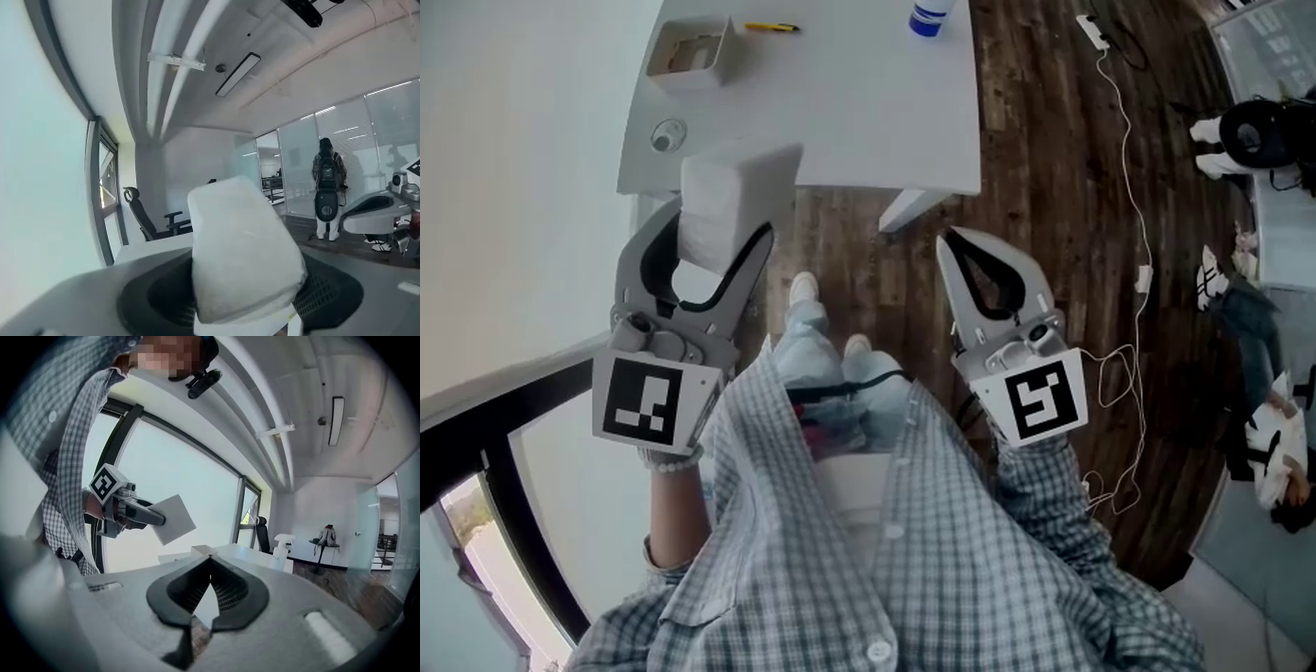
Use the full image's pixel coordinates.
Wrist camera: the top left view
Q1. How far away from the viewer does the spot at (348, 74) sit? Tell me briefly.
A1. The spot at (348, 74) lies at roughly 1648 mm from the camera.

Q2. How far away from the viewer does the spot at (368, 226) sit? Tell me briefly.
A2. The spot at (368, 226) lies at roughly 109 mm from the camera.

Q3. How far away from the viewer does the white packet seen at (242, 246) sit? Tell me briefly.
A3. The white packet seen at (242, 246) lies at roughly 69 mm from the camera.

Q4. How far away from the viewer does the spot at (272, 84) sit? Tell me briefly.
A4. The spot at (272, 84) lies at roughly 3135 mm from the camera.

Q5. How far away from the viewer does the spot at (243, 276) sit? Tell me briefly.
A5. The spot at (243, 276) lies at roughly 57 mm from the camera.

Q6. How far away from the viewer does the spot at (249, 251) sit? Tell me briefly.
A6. The spot at (249, 251) lies at roughly 66 mm from the camera.

